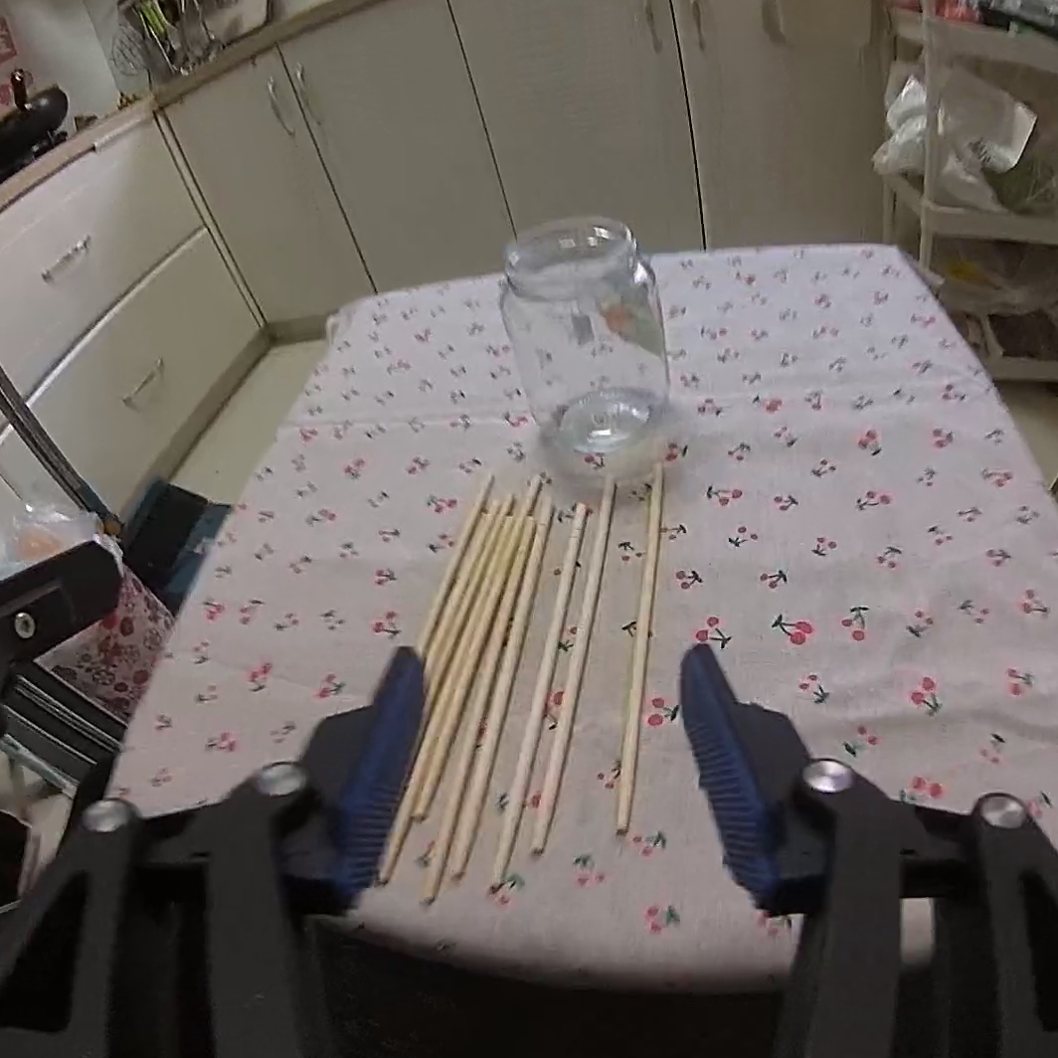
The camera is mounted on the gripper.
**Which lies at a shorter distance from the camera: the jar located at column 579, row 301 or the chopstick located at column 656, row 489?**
The jar, it seems.

